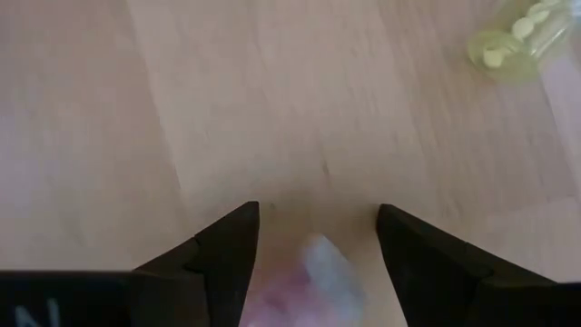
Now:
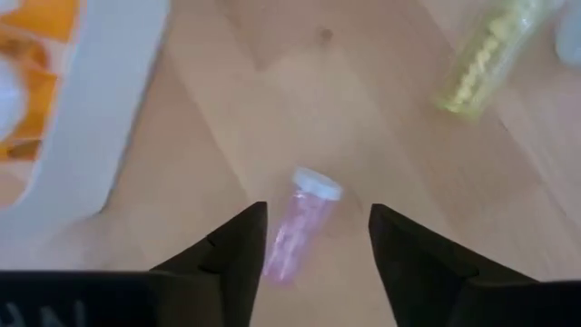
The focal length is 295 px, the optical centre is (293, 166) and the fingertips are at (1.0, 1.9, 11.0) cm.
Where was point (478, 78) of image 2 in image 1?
[551, 14]
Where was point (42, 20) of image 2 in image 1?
out of view
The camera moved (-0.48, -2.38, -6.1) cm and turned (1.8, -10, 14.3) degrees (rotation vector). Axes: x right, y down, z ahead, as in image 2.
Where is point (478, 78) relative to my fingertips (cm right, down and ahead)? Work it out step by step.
In image 1: (551, 14)
Lens distortion: small
Corrected for the turn = (551, 14) rotated by (-1.8, 10, -14.3) degrees = (595, -75)
Disparity in y = -75 - 78 = -153 px
Pixels from centre = -75 - 166 = -241 px
Depth = (focal length * move down - pixels from centre * move ahead) / disparity = (295 * (-2.38) - (-241) * (-6.1)) / (-153) = (-702.1 - 1470.1) / (-153) = -2172.2 / (-153) = 14.2 cm
Right of the camera ~ 9.1 cm
Down from the camera ~ -4.3 cm
Offset = (right, down, depth) - fingertips = (9.1, -4.3, 14.2) - (1.0, 1.9, 11.0) = (8.1, -6.2, 3.2) cm
Between the fingers? no
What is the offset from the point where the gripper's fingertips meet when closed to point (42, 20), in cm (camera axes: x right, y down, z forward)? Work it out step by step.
In image 1: out of view, so can't triangulate
Depth by eye ~ 15.8 cm
Right of the camera ~ -13.6 cm
Down from the camera ~ -7.9 cm
Offset = (right, down, depth) - fingertips = (-13.6, -7.9, 15.8) - (1.0, 1.9, 11.0) = (-14.6, -9.8, 4.8) cm
Between the fingers? no
